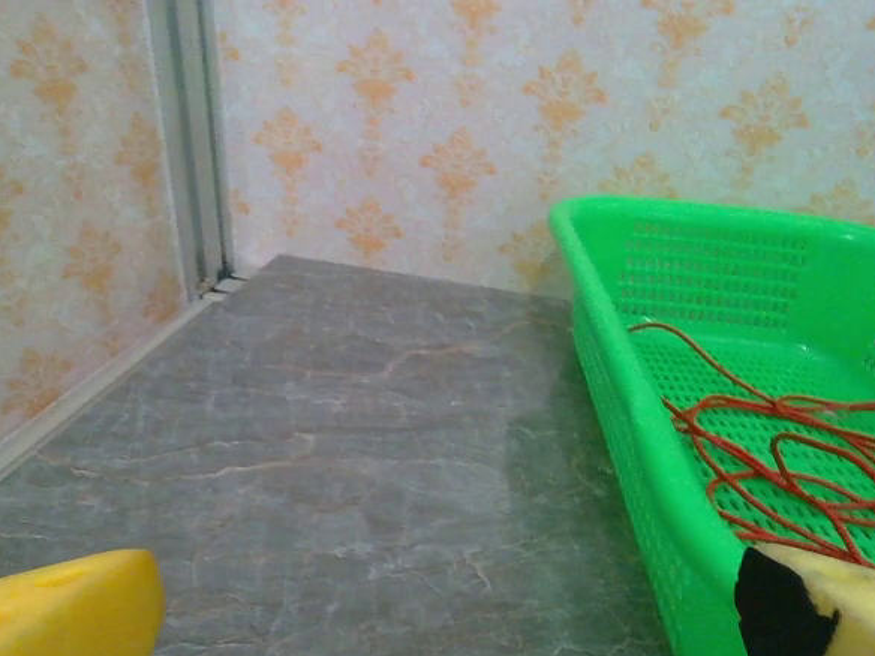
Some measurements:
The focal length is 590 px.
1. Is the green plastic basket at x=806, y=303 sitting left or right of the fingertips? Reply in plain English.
The side of the gripper that the green plastic basket at x=806, y=303 is on is the right.
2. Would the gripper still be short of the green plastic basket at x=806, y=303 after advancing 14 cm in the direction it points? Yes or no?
Yes
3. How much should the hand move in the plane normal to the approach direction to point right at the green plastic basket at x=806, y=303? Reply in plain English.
The in-plane displacement from the gripper axis to the green plastic basket at x=806, y=303 amounts to 26.8 cm right and 7.8 cm down.
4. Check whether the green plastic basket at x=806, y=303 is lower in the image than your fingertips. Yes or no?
No.
